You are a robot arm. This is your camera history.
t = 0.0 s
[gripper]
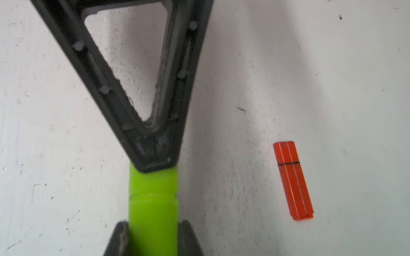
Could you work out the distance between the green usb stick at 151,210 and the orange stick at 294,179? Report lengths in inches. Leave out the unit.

6.2

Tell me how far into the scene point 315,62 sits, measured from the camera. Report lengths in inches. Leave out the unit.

11.2

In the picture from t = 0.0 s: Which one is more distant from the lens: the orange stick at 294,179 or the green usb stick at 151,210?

orange stick

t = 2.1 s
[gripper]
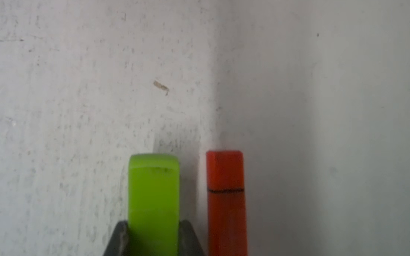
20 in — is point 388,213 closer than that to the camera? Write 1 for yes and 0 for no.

1

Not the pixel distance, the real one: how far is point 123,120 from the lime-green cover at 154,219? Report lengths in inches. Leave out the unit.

1.7

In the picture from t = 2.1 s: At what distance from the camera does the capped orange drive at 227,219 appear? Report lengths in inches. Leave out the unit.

4.9

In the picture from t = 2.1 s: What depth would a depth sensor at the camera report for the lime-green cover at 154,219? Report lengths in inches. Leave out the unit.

3.6

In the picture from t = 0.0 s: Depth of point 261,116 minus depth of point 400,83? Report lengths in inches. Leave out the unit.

-3.9

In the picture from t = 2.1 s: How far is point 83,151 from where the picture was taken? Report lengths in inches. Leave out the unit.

4.1

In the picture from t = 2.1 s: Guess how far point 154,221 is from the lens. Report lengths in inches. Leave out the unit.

3.6

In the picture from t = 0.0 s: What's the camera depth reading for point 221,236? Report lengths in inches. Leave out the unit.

7.6

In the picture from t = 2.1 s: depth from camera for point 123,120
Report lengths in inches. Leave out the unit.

4.4

